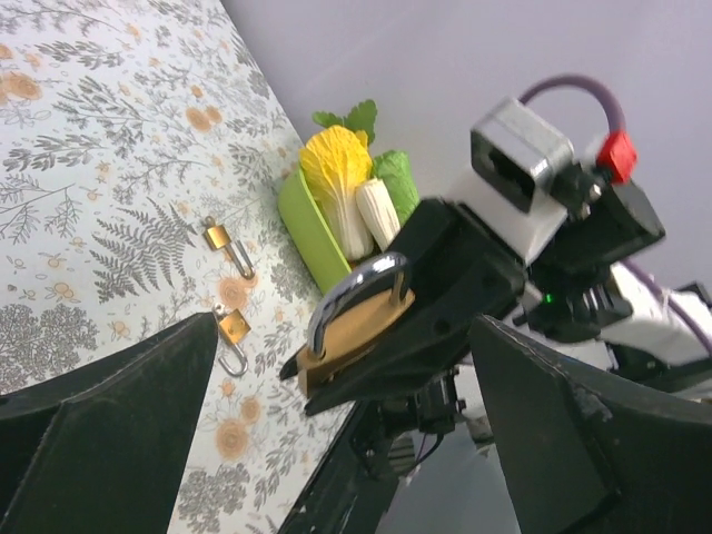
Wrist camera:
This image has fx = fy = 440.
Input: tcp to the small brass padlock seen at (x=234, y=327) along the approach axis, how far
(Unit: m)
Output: ~0.193 m
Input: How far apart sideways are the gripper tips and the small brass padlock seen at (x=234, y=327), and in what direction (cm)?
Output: left: 13.2 cm
